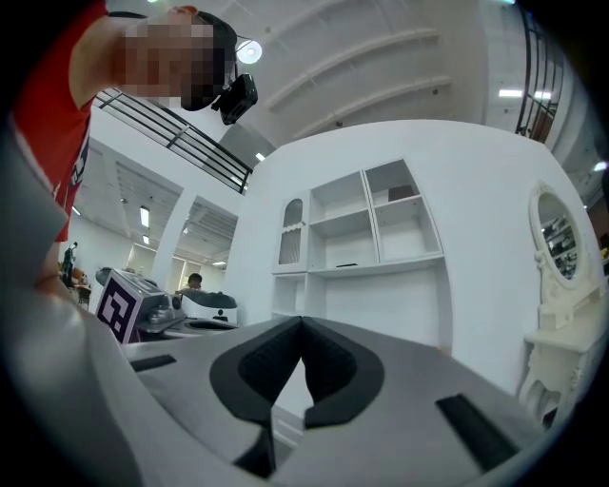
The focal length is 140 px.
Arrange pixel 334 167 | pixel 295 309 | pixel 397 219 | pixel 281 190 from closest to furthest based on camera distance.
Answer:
pixel 397 219 < pixel 295 309 < pixel 334 167 < pixel 281 190

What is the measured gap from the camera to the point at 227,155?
2379 millimetres

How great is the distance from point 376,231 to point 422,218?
0.30 metres

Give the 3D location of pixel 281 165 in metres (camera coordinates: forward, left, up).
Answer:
(2.019, 0.371, 1.160)

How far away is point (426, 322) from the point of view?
21.12 inches

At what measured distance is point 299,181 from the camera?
1.57m

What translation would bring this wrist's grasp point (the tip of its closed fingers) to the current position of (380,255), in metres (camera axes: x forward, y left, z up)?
(0.512, -0.352, -0.008)

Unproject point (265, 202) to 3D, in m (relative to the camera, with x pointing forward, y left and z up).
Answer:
(1.868, 0.549, 0.543)

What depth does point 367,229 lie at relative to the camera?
3.039ft

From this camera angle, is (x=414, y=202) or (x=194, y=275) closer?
(x=414, y=202)

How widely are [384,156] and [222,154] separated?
2.94m

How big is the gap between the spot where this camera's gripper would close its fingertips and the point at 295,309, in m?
1.02

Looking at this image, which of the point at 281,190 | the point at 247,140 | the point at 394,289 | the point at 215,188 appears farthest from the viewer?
the point at 247,140

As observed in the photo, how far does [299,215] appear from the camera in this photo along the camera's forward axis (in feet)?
3.29

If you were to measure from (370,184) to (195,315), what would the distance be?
165.0 centimetres

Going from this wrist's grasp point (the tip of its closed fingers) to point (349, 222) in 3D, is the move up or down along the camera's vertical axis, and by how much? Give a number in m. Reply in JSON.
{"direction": "up", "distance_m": 0.177}

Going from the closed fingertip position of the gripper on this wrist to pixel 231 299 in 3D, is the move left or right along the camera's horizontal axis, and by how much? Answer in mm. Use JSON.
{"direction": "left", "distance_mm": 701}

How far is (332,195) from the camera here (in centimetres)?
107.8

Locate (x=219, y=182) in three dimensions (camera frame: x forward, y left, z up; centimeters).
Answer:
(200.4, 138.1, 96.2)

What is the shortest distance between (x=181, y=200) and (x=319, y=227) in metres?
1.88

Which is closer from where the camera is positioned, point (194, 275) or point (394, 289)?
point (394, 289)

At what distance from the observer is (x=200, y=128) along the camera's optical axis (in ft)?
6.52

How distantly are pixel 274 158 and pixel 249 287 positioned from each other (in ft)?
7.09

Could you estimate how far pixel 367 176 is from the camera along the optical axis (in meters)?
0.85

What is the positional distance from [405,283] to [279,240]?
0.85 meters

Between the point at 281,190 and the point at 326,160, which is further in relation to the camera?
the point at 281,190

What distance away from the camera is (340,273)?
77.4 centimetres
